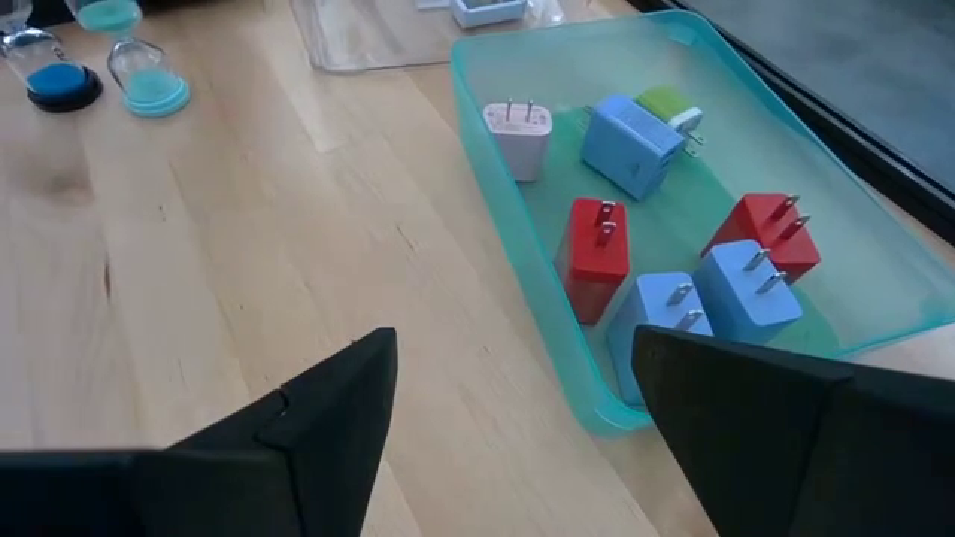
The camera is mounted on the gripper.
Q: Compute the left/right, up/down and forward/back components of the move to the blue block near (630, 145), in the hand frame. Report lengths in cm. Format: JSON Use signs: + is right and up and forward.
A: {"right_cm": 8.6, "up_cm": 2.1, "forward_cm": 21.7}
Q: What forward distance along the gripper's pointing direction separates the fingertips from the green tray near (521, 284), in cm? Format: JSON
A: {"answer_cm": 17.5}
Q: Should the hand be moved left or right to match up with the green block near (667, 109)? Format: JSON
A: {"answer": "right"}
Q: After going 50 centimeters forward, am I still short of the white block near (520, 140)? Format: JSON
A: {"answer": false}
Q: My camera shows the green block near (667, 109); should I move up or down in this frame to point straight at it? Format: JSON
A: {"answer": "up"}
Q: Give me the range from the camera to the green block near (667, 109). Report lengths in cm. Format: JSON
A: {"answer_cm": 33.5}
